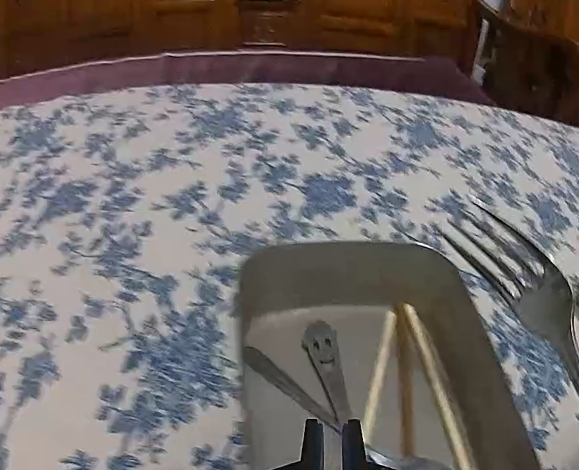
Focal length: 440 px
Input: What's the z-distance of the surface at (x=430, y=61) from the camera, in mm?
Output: Its depth is about 1141 mm.
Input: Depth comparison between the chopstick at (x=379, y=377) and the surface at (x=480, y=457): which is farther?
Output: The chopstick at (x=379, y=377), it's more distant.
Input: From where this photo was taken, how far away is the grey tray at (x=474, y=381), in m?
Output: 0.205 m or so.
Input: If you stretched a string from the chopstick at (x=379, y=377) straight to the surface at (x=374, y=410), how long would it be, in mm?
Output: 21 mm or so.
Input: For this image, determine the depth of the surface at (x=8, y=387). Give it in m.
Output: Its depth is about 0.215 m.
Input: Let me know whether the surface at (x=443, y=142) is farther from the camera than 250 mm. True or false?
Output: true
